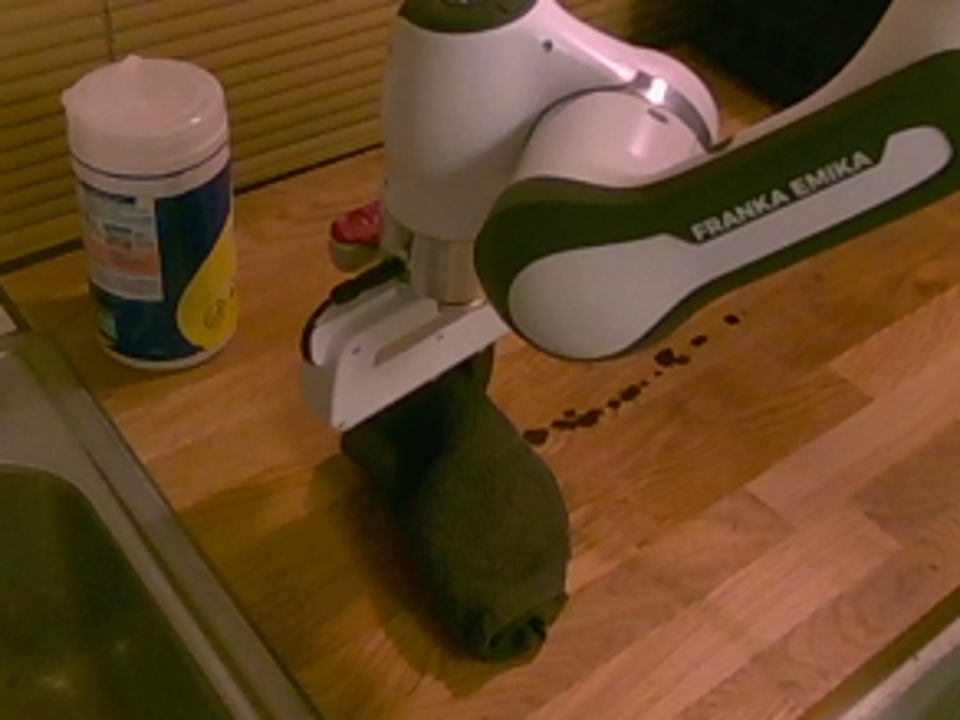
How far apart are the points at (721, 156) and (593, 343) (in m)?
0.108
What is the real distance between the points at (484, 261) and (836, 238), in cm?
16.2
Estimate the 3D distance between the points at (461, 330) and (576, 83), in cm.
19.8
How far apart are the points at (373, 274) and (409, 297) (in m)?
0.027
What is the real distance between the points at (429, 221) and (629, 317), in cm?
15.2
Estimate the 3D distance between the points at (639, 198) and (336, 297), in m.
0.211
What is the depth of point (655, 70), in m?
0.670
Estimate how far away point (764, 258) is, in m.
0.573
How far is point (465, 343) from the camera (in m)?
0.794
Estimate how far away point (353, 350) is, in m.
0.721
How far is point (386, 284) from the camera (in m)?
0.734
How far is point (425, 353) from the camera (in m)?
0.771
